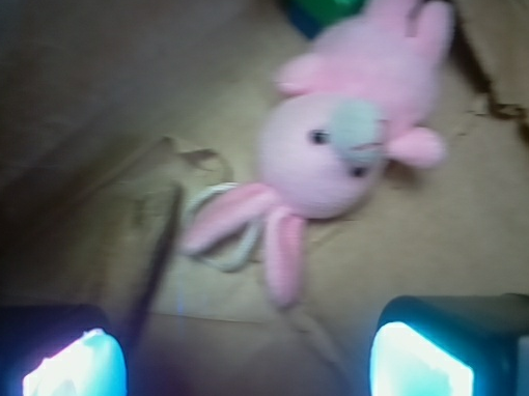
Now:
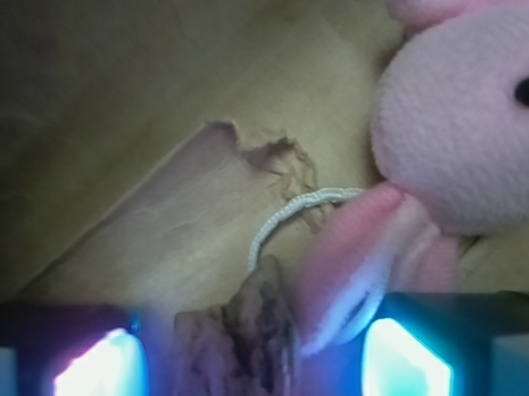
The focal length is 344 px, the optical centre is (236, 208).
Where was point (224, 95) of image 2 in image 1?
[185, 123]
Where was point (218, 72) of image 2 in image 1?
[183, 108]
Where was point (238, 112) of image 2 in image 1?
[189, 133]
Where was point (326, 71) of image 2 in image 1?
[248, 115]
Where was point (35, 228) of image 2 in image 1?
[63, 187]
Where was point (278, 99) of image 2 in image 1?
[217, 128]
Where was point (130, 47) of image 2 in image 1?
[132, 88]
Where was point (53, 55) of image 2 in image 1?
[87, 89]
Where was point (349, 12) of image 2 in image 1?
[268, 80]
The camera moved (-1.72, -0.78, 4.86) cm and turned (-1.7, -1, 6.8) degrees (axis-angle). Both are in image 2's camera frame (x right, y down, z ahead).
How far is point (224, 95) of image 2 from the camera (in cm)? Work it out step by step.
In image 1: (185, 123)
Lens distortion: small
Corrected for the turn = (185, 123) rotated by (1.7, 1, -6.8) degrees = (180, 119)
Parallax in x = 180 − 224 = -44 px
Pixels from centre = 180 − 236 = -56 px
Depth = (focal length × move right − pixels from centre × move ahead) / parallax = (344 × (-1.72) − (-56) × 4.86) / (-44) = (-591.68 − (-272.16)) / (-44) = -319.52 / (-44) = 7.3 cm
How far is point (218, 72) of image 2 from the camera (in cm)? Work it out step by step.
In image 1: (183, 108)
Lens distortion: small
Corrected for the turn = (183, 108) rotated by (1.7, 1, -6.8) degrees = (177, 104)
Parallax in x = 177 − 218 = -41 px
Pixels from centre = 177 − 236 = -59 px
Depth = (focal length × move right − pixels from centre × move ahead) / parallax = (344 × (-1.72) − (-59) × 4.86) / (-41) = (-591.68 − (-286.74)) / (-41) = -304.94 / (-41) = 7.4 cm
